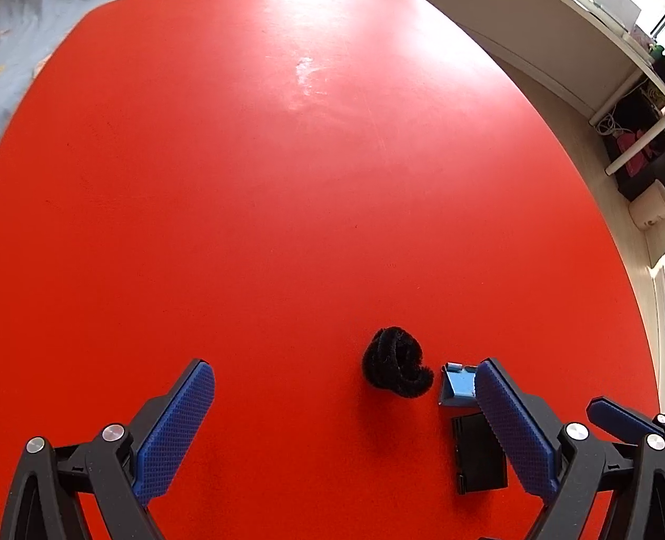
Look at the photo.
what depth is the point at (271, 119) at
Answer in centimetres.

19.2

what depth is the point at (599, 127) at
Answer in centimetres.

128.9

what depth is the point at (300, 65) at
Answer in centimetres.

22.3

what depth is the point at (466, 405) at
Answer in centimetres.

13.8

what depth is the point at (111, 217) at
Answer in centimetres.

14.8

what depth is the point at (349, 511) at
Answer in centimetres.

11.5

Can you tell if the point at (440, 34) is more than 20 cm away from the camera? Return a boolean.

true

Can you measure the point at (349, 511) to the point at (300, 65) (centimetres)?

29.4

